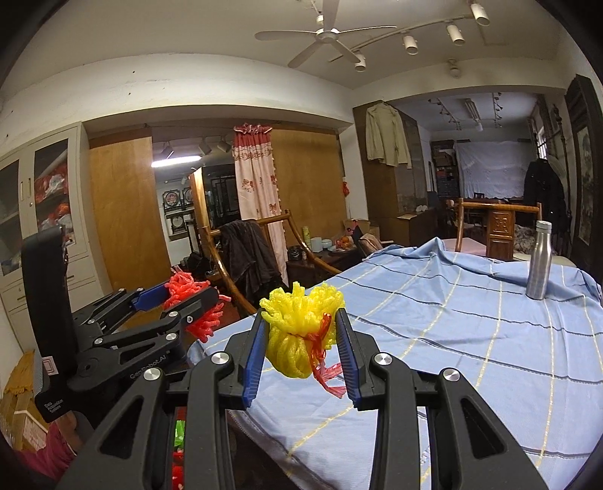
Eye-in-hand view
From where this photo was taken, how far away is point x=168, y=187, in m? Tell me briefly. In this image, the depth of point x=168, y=187 is roughly 4.437 meters.
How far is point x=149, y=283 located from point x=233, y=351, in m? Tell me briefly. A string stretched from point x=149, y=283 to point x=233, y=351 would measure 1.788 meters.
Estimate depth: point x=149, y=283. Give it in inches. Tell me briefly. Point x=149, y=283 has a depth from the camera of 57.4 inches.
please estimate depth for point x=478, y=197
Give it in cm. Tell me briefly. Along the camera's viewing axis, point x=478, y=197 is 368.8 centimeters out.
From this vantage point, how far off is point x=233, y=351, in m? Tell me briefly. The distance from the camera to point x=233, y=351 is 0.083 meters.
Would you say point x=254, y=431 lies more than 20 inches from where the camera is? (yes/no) No.
